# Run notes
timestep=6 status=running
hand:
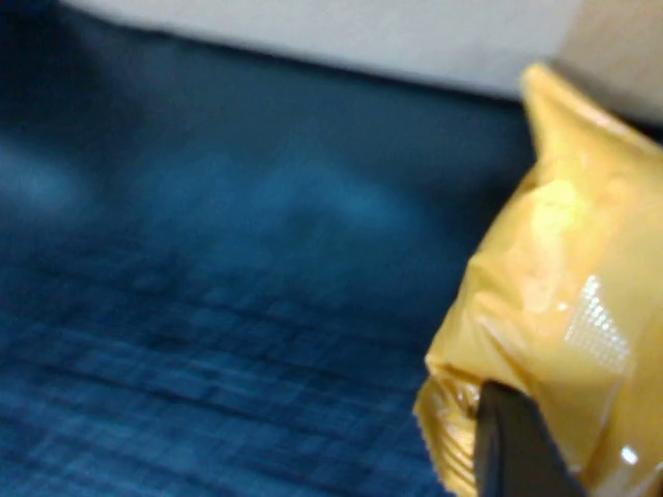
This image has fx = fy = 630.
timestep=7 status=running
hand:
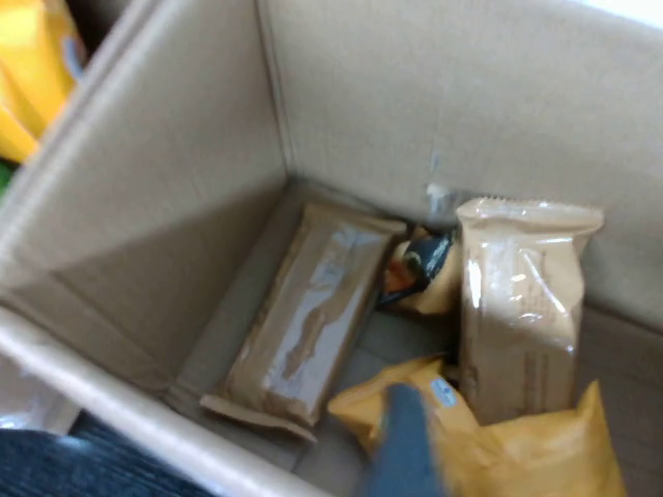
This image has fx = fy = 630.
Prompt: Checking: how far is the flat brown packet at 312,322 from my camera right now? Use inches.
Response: Approx. 13.8 inches

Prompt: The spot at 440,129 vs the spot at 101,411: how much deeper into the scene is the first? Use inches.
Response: Approx. 4.6 inches

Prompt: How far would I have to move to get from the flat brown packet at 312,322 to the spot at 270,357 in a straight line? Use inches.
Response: Approx. 1.2 inches

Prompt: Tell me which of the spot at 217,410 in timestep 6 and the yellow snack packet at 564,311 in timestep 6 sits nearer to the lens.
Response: The yellow snack packet at 564,311 in timestep 6

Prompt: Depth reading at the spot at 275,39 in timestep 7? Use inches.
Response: Approx. 11.0 inches

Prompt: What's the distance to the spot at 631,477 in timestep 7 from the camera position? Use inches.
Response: Approx. 13.0 inches

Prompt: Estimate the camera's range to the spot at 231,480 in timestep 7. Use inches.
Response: Approx. 6.4 inches

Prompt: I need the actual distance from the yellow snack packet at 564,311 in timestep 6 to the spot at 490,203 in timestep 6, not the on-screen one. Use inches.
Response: Approx. 1.6 inches

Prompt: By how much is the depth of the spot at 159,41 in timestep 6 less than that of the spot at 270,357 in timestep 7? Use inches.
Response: 6.8 inches

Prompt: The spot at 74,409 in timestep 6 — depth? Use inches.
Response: Approx. 6.0 inches

